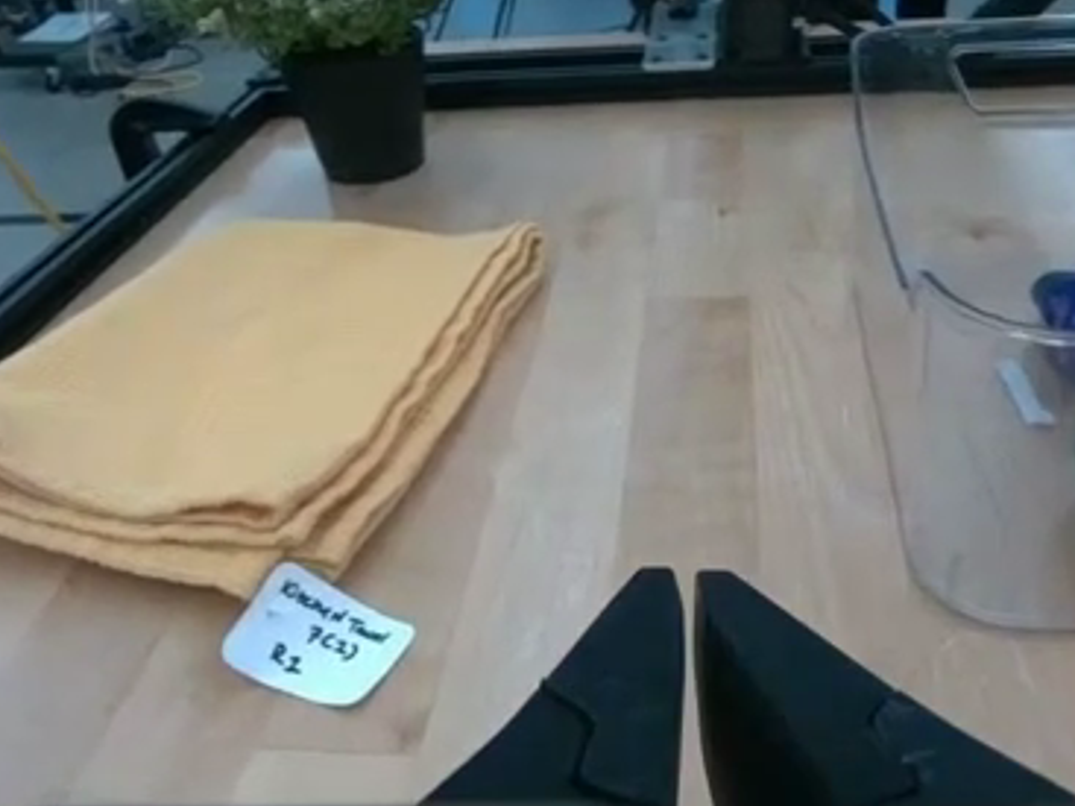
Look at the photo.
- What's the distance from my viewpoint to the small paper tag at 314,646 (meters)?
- ~0.290 m
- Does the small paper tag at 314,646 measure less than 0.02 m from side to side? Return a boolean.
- false
